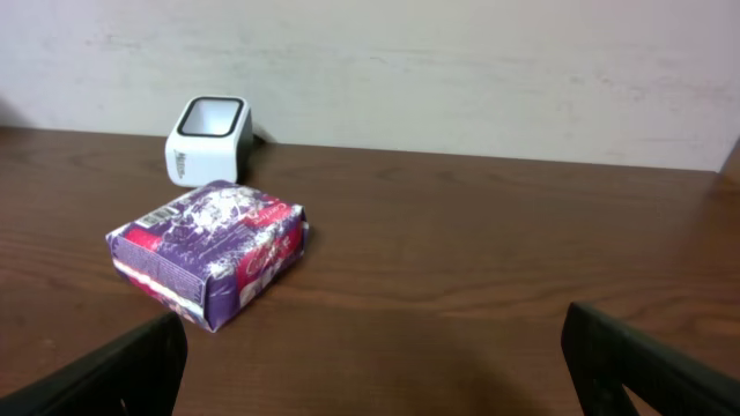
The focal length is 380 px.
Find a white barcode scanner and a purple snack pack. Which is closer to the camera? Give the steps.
White barcode scanner: at (209, 140), depth ≈ 45.4 cm
Purple snack pack: at (206, 249), depth ≈ 28.7 cm
Depths: 28.7 < 45.4
Answer: purple snack pack
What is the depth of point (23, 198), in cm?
44.0
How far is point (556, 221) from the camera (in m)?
0.449
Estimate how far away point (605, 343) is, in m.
0.080
